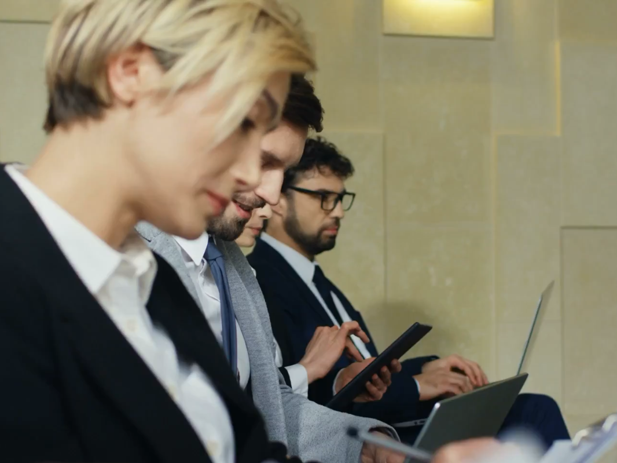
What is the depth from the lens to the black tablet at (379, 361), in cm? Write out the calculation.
Edge pixels: (330, 408), (424, 324)
Real size across the line of sight ≈ 31.0 cm
Apparent size = √((424 - 330)² + (408 - 324)²) = 126 px
Focal length ≈ 930 px
Depth = focal length · real size / apparent size = 930 · 31.0 / 126 = 228.8 cm
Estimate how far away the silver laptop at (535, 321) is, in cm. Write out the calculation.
Edge pixels: (550, 282), (518, 375)
Real size across the line of sight ≈ 27.0 cm
Apparent size = √((550 - 518)² + (375 - 282)²) = 98 px
Depth = focal length · real size / apparent size = 930 · 27.0 / 98 = 256.2 cm
